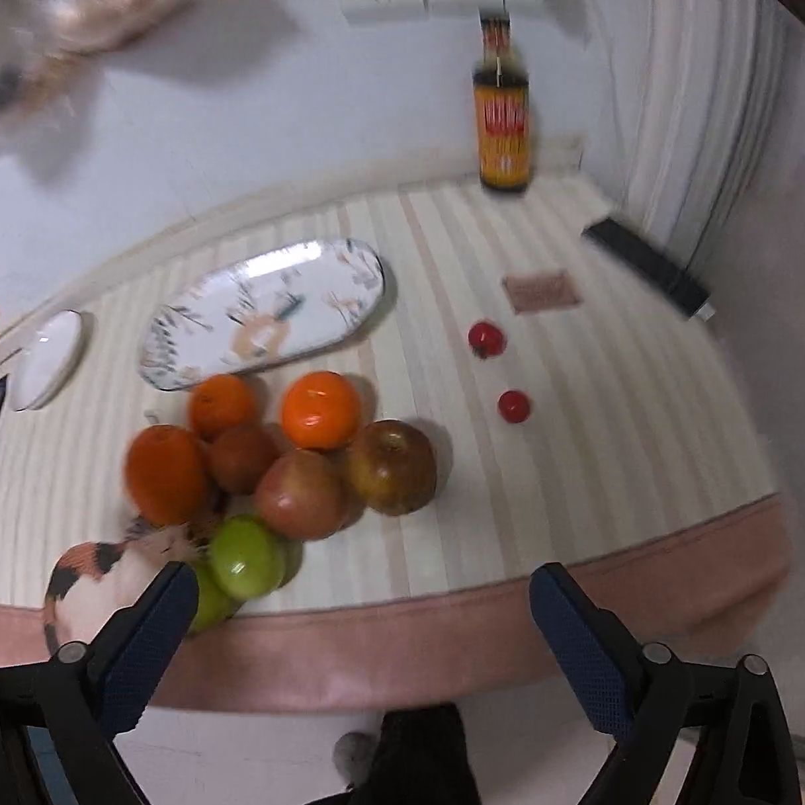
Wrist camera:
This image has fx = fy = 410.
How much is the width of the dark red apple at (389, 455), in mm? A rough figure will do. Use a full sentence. The dark red apple at (389, 455) is roughly 60 millimeters across.
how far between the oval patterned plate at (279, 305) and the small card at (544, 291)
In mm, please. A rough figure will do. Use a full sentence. distance from the oval patterned plate at (279, 305) to the small card at (544, 291) is roughly 271 millimeters
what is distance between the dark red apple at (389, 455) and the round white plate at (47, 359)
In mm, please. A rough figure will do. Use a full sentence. The segment joining the dark red apple at (389, 455) and the round white plate at (47, 359) has a length of 577 millimeters.
